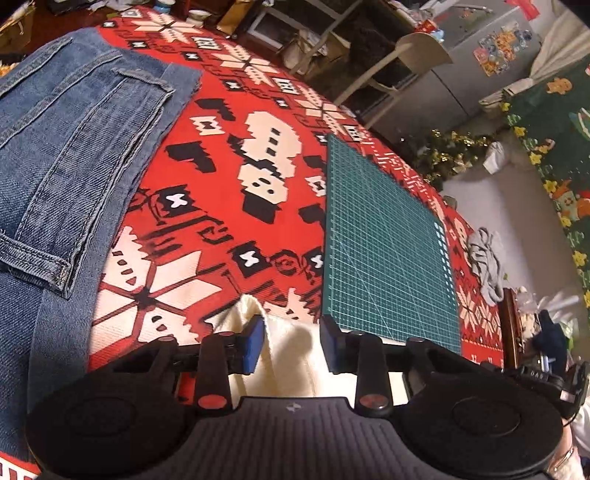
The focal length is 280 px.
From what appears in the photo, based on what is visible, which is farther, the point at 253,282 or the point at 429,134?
the point at 429,134

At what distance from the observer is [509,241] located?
43.54 inches

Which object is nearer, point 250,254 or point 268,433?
point 268,433

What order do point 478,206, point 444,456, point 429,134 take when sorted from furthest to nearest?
point 429,134, point 478,206, point 444,456

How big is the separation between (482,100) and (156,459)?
6.013 feet

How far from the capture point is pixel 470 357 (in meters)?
0.379

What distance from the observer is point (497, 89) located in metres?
1.124

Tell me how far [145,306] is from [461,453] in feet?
0.529

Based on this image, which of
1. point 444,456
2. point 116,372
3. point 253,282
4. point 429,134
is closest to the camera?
point 444,456

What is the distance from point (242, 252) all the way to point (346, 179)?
0.178m

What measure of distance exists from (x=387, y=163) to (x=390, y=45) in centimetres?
74.9

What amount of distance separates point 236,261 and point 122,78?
6.81 inches

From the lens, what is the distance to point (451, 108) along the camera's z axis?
1371 millimetres

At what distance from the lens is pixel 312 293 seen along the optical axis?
0.735 ft

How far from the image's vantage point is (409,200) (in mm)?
412

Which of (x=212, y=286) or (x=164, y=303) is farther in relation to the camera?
(x=212, y=286)

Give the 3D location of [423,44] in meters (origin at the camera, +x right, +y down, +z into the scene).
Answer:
(0.480, -0.789, 0.701)

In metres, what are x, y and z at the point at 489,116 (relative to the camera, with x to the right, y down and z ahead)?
(1.193, -0.862, 1.190)

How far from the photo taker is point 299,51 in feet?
4.235

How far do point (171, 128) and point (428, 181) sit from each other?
1692 mm

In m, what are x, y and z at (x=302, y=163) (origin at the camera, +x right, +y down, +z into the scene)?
(0.009, -0.100, 0.279)

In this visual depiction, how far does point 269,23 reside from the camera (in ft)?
4.223

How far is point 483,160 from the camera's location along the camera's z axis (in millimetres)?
1282
